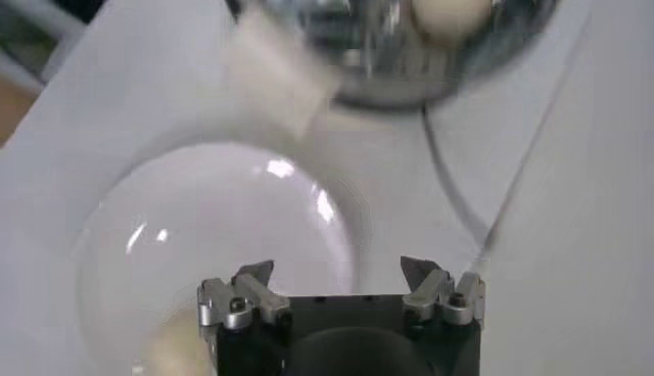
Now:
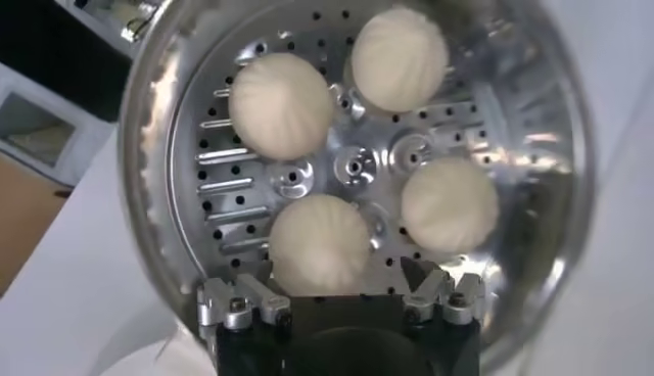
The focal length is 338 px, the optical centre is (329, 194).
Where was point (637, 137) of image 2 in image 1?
[600, 24]
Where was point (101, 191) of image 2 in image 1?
[125, 17]
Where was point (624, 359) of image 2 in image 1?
[582, 211]
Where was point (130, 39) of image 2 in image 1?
out of view
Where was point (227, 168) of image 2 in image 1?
out of view
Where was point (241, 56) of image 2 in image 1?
out of view
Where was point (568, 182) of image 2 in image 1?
out of view
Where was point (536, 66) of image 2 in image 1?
out of view
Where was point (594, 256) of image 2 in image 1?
[561, 123]
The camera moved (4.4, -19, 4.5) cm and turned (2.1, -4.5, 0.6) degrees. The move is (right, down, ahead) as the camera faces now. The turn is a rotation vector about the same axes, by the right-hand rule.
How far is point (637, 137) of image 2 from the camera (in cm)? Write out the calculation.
Same point in image 1: (600, 24)
Lens distortion: small
With the camera's turn undone = (600, 24) rotated by (-2.1, 4.5, -0.6) degrees = (639, 25)
Shift in y = 25 - 137 = -112 px
Pixels from centre = 25 - 194 = -169 px
Depth = (focal length · move down - pixels from centre · move ahead) / shift = (338 · (-19) - (-169) · 4.5) / (-112) = (-6422 - (-760.5)) / (-112) = -5661.5 / (-112) = 50.5 cm
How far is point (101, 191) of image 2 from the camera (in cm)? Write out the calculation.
Same point in image 1: (125, 17)
Lens distortion: small
With the camera's turn undone = (125, 17) rotated by (-2.1, 4.5, -0.6) degrees = (161, 41)
Shift in y = 41 - 191 = -150 px
Pixels from centre = 41 - 194 = -153 px
Depth = (focal length · move down - pixels from centre · move ahead) / shift = (338 · (-19) - (-153) · 4.5) / (-150) = (-6422 - (-688.5)) / (-150) = -5733.5 / (-150) = 38.2 cm
